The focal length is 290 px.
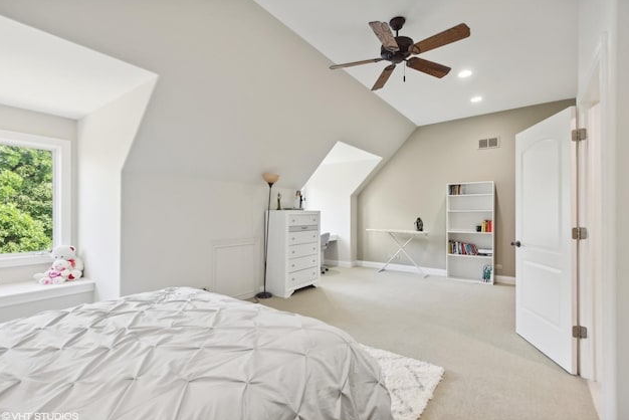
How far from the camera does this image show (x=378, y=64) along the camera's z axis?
3224mm

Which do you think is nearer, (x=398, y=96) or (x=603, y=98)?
(x=603, y=98)

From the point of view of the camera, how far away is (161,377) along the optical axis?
3.01ft

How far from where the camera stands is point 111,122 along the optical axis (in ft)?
9.37

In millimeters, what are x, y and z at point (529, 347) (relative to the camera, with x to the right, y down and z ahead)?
(1831, 1170, 2488)

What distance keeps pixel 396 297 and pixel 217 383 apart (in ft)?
11.1

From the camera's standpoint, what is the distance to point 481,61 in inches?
125

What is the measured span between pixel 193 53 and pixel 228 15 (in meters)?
0.41

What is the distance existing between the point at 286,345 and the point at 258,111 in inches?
105

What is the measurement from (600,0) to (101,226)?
4094mm

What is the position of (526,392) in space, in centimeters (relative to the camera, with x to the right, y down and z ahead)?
(136, 117, 187)

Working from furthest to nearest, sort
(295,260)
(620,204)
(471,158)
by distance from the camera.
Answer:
(471,158) → (295,260) → (620,204)

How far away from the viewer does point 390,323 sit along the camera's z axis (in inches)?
119

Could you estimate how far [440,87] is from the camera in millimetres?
3856

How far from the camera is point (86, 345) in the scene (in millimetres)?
1154

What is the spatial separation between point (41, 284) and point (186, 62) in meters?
2.51

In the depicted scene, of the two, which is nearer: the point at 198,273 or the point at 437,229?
the point at 198,273

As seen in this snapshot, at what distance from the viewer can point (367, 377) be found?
1.23m

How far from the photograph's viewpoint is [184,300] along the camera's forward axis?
5.52 feet

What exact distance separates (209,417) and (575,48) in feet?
13.5

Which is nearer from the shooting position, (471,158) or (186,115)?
(186,115)

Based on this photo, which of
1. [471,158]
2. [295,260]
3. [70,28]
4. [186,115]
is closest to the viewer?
[70,28]

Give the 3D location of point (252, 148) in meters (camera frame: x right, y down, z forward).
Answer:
(-0.74, -0.75, 3.57)
